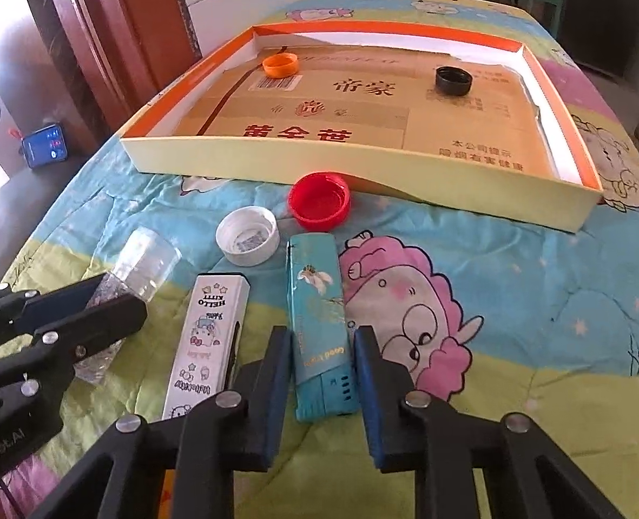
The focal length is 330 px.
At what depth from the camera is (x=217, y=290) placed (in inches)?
5.59

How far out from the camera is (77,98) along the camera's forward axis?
1.221 ft

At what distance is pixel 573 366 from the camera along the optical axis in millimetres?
109

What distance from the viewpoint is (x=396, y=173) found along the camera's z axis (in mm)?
156

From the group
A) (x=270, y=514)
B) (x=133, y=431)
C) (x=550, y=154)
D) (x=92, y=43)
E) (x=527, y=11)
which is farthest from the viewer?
(x=527, y=11)

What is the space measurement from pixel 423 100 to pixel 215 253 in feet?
0.599

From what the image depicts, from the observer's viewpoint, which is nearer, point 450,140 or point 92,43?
point 450,140

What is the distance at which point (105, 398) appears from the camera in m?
0.126

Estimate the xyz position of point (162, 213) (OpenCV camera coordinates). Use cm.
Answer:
(-9.7, -2.8, 18.8)

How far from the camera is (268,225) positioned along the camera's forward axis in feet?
0.520

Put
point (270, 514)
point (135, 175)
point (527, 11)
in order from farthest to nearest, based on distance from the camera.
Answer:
point (527, 11)
point (135, 175)
point (270, 514)

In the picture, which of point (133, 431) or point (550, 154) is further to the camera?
point (550, 154)

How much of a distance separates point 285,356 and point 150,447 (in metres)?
0.053

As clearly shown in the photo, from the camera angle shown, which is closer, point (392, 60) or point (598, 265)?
point (598, 265)

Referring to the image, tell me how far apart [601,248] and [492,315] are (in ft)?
0.295

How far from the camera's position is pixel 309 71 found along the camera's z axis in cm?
26.0

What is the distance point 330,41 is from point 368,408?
0.351m

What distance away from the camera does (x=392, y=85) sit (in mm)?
236

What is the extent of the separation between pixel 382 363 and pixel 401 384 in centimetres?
1.0

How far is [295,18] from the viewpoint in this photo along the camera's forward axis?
42.1 cm

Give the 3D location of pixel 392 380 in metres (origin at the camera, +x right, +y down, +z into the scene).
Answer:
(0.021, 0.035, 0.091)

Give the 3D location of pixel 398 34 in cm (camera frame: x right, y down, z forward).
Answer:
(8.0, -22.9, 27.6)

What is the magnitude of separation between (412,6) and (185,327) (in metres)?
0.582
